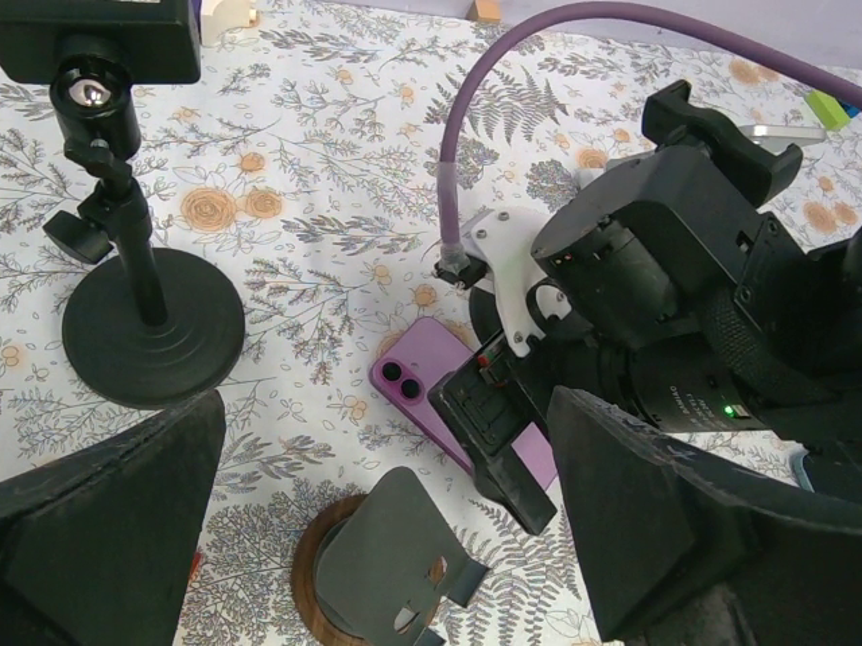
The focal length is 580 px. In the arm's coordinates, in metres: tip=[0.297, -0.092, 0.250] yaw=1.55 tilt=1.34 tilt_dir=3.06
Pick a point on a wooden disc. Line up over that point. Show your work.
Wooden disc: at (310, 537)
Where the gripper would land: (296, 525)
Gap right in the image ≈ 0.008 m
Gap up in the image ≈ -0.008 m
Image right, in the arm's axes = (cos(yaw), sin(yaw)) = (cos(1.55), sin(1.55)) = (0.021, 1.000)
Image up, in the arm's axes = (-sin(yaw), cos(yaw)) = (-1.000, 0.021)
Move = gap right * image right + gap up * image up = 0.008 * (0.021, 1.000) + (-0.008) * (-1.000, 0.021) = (0.008, 0.008) m
Target = tip + move = (0.297, -0.092) + (0.008, 0.008) = (0.305, -0.084) m
Length of the move = sqrt(0.008^2 + 0.008^2) = 0.011 m
Lined up to begin with (within 0.02 m)? 0.011 < 0.02, so yes
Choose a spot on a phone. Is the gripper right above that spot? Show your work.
Phone: at (428, 353)
Where the gripper would land: (296, 525)
Gap right in the image ≈ 0.086 m
Gap up in the image ≈ 0.123 m
Image right, in the arm's axes = (cos(yaw), sin(yaw)) = (cos(1.55), sin(1.55)) = (0.021, 1.000)
Image up, in the arm's axes = (-sin(yaw), cos(yaw)) = (-1.000, 0.021)
Move = gap right * image right + gap up * image up = 0.086 * (0.021, 1.000) + 0.123 * (-1.000, 0.021) = (-0.121, 0.089) m
Target = tip + move = (0.297, -0.092) + (-0.121, 0.089) = (0.176, -0.003) m
Length of the move = sqrt((-0.121)^2 + 0.089^2) = 0.150 m
Lined up (within 0.02 m)? 0.150 >= 0.02, so no
